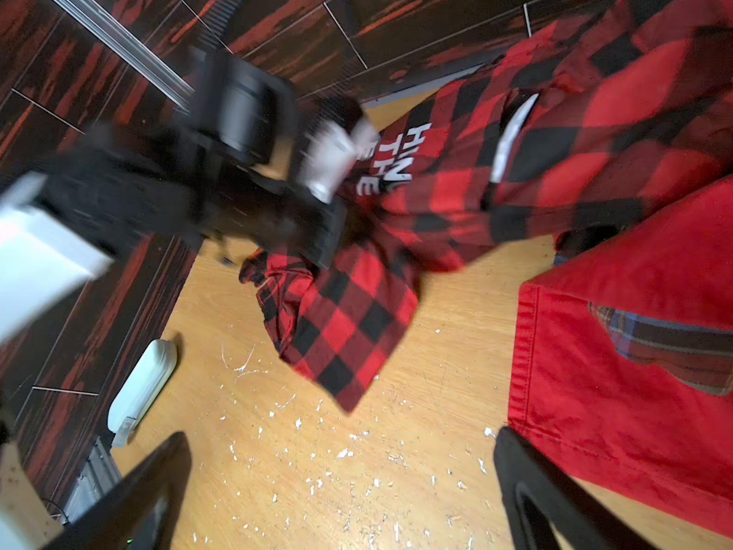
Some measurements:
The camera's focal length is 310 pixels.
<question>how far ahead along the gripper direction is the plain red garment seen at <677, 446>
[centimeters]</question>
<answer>roughly 6.1 cm</answer>
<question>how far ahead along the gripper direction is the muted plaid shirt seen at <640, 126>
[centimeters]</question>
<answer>roughly 14.3 cm</answer>
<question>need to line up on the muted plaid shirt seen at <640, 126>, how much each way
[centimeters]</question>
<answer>18.8 cm right and 7.4 cm up</answer>
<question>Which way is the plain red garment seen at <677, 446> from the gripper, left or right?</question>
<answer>right</answer>
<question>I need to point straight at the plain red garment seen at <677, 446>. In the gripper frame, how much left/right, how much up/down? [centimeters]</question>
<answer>21.4 cm right and 9.3 cm down</answer>
